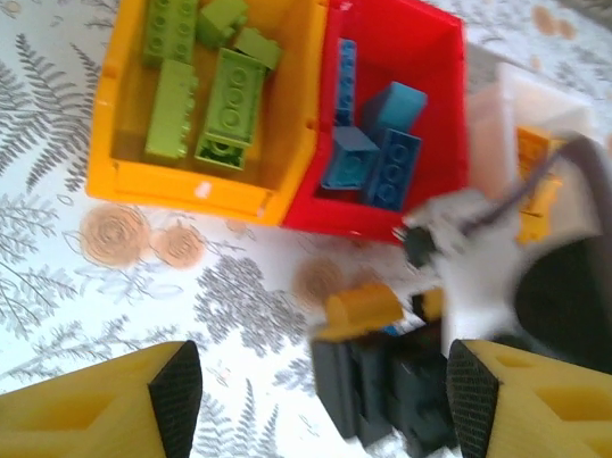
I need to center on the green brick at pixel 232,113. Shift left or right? left
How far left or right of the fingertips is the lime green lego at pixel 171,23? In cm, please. left 10.1 cm
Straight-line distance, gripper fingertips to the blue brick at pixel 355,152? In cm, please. about 23.4 cm
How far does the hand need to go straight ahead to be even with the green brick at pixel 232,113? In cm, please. about 22.1 cm
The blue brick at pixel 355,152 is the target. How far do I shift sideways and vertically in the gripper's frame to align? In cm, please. right 2.6 cm / down 3.6 cm
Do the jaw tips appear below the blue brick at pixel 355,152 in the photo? yes
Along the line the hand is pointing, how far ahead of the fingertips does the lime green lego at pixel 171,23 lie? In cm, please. about 25.2 cm
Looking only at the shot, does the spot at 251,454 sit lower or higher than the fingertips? lower
